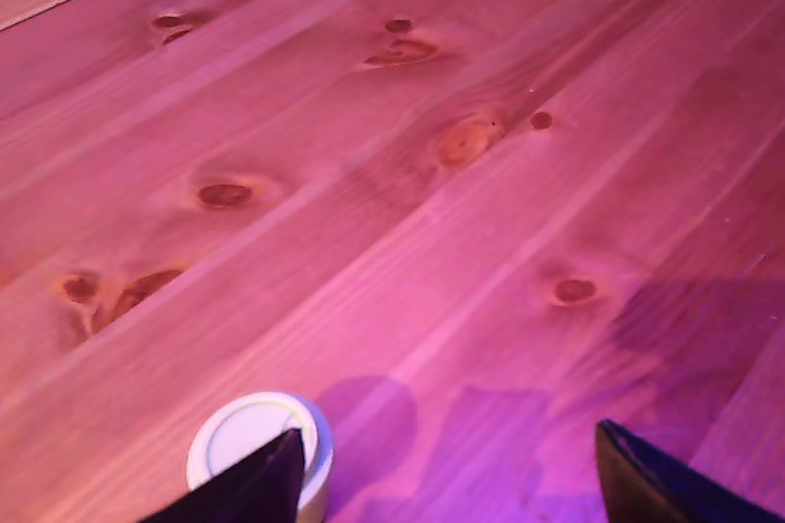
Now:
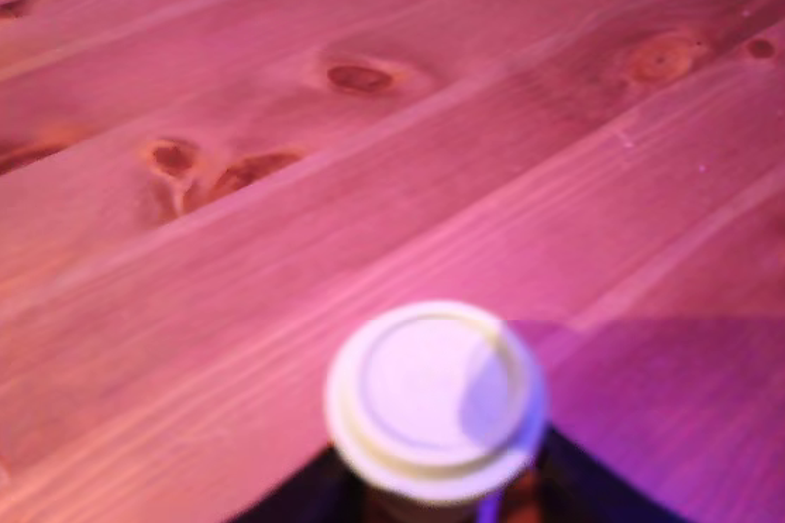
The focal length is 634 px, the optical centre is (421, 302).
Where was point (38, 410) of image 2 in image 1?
[2, 506]
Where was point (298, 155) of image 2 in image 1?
[180, 269]
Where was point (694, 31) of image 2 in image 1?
[489, 113]
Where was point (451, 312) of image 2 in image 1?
[267, 399]
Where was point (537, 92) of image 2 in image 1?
[367, 186]
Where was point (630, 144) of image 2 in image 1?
[438, 220]
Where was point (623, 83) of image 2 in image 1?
[433, 169]
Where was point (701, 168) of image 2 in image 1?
[490, 233]
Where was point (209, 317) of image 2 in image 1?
[121, 414]
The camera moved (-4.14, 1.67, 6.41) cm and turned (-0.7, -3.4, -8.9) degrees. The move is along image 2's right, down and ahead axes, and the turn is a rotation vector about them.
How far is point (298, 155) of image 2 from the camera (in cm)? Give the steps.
Match in image 1: (180, 269)
Lens distortion: small
With the camera's turn undone = (180, 269) rotated by (0.7, 3.4, 8.9) degrees = (230, 229)
Parallax in y = 229 - 155 = 74 px
Pixels from centre = 229 - 302 = -73 px
Depth = (focal length * move down - pixels from centre * move ahead) / parallax = (634 * 1.67 - (-73) * 6.41) / 74 = (1058.78 - (-467.93)) / 74 = 1526.71 / 74 = 20.6 cm
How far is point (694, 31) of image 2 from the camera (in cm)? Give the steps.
Match in image 1: (489, 113)
Lens distortion: small
With the camera's turn undone = (489, 113) rotated by (0.7, 3.4, 8.9) degrees = (557, 119)
Parallax in x = 557 - 694 = -137 px
Pixels from centre = 557 - 421 = 136 px
Depth = (focal length * move right - pixels from centre * move ahead) / parallax = (634 * (-4.14) - 136 * 6.41) / (-137) = (-2624.76 - 871.76) / (-137) = -3496.52 / (-137) = 25.5 cm
